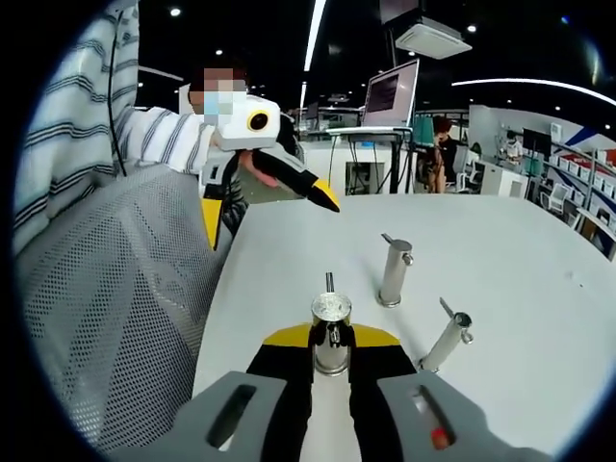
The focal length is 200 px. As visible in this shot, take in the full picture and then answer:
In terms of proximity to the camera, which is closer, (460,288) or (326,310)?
(326,310)

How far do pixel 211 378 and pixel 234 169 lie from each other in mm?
223

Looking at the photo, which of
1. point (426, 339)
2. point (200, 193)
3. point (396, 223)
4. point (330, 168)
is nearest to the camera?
point (426, 339)

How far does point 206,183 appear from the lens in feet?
0.584

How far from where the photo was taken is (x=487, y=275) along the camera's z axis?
0.674 ft

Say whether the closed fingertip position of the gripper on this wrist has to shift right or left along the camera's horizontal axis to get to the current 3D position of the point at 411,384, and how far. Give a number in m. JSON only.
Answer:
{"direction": "right", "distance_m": 0.026}

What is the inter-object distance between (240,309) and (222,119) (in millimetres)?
205

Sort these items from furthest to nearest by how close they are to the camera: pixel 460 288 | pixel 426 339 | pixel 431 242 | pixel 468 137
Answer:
1. pixel 468 137
2. pixel 431 242
3. pixel 460 288
4. pixel 426 339

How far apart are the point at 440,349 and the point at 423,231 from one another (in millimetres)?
257

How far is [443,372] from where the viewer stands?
4.40 inches

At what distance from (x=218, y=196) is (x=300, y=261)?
13.0cm

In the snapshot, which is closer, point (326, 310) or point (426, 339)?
point (326, 310)

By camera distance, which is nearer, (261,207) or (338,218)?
(338,218)

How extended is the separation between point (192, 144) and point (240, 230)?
17.0cm

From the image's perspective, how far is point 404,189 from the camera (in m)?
1.857

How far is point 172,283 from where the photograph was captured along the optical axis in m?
0.175

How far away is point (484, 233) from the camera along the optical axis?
0.311 m

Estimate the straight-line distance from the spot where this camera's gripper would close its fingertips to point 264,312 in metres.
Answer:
0.082

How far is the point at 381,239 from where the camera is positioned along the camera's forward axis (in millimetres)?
301

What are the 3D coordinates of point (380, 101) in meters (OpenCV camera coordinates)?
(0.218, -0.491, 0.606)

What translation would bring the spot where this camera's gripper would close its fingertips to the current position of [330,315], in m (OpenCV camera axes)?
(0.001, -0.024, -0.033)

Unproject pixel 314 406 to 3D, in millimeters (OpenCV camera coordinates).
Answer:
(-5, 116, 102)

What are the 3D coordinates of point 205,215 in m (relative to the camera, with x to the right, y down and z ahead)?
(-0.103, -0.018, 0.160)

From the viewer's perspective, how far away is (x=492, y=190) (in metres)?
2.234

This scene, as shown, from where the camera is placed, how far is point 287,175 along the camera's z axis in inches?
9.88

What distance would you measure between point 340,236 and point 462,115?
20.017 ft

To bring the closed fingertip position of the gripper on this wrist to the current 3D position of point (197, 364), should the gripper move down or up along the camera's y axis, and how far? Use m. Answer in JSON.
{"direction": "down", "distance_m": 0.045}
